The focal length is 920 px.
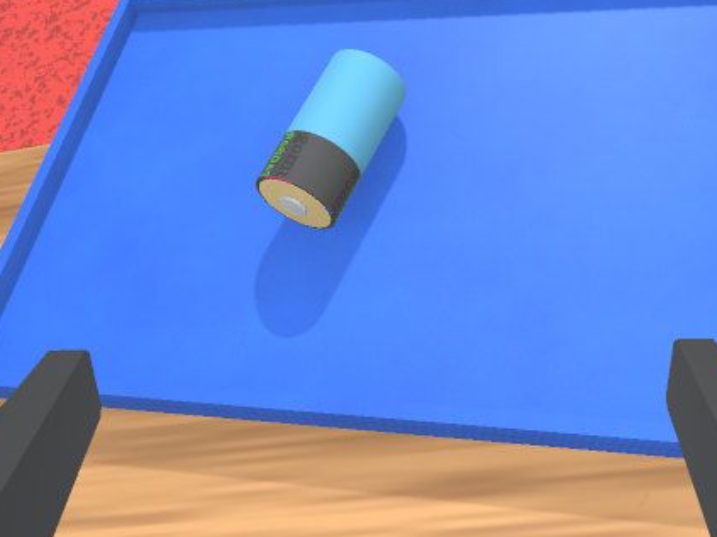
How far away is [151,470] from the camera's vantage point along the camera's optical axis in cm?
25.7

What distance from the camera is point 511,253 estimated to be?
25.5 cm

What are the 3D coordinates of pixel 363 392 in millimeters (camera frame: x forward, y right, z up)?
(247, 2, -33)

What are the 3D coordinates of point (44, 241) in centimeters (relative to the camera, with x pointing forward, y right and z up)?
(30.8, -10.2, 0.9)

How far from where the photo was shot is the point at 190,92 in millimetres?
325

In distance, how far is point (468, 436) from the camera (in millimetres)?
232

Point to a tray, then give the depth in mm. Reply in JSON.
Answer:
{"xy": [458, 234], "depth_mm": 263}

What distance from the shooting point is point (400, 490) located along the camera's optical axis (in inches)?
9.19

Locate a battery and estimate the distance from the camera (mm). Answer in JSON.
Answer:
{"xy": [333, 139], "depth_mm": 263}

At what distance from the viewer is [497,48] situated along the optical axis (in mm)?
295

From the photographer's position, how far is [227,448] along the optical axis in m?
0.25

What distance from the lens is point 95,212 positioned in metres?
0.31
